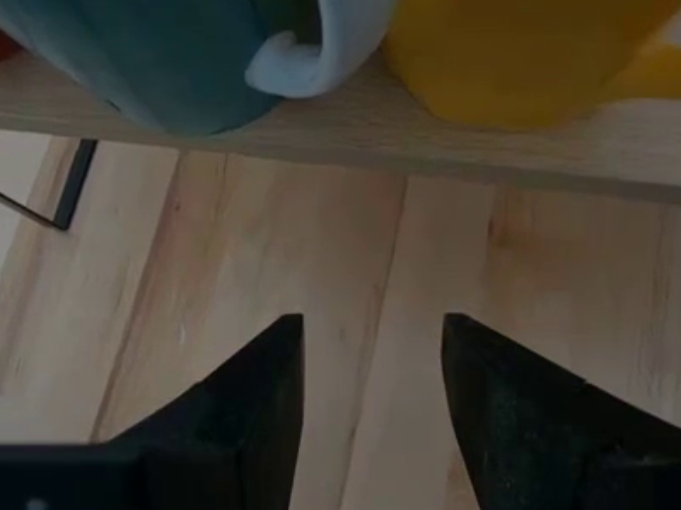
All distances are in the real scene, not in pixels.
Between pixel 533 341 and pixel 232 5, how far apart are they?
21.3cm

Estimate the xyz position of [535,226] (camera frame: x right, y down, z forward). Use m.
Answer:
(0.098, -0.015, 0.279)

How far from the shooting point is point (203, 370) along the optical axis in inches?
11.28

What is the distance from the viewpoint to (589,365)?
259 millimetres

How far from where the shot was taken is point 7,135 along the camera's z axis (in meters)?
0.345

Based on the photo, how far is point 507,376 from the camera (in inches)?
3.04

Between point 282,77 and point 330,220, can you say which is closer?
point 282,77

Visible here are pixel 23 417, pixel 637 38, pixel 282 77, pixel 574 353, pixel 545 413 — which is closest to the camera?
pixel 545 413

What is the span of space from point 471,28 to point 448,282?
191 millimetres

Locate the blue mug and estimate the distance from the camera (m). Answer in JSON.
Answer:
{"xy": [157, 19], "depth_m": 0.106}

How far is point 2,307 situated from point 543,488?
33.1cm

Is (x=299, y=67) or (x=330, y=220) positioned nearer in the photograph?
(x=299, y=67)

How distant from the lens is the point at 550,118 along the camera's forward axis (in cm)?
13.2

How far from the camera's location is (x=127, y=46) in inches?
4.42

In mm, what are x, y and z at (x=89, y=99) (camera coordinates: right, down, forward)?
(-81, -50, 175)

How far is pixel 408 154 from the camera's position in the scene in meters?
0.146

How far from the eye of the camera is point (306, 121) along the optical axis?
15.2 centimetres

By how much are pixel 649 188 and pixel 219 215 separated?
22.3 centimetres

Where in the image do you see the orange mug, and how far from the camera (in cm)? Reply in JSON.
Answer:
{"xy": [548, 19], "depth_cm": 9.0}
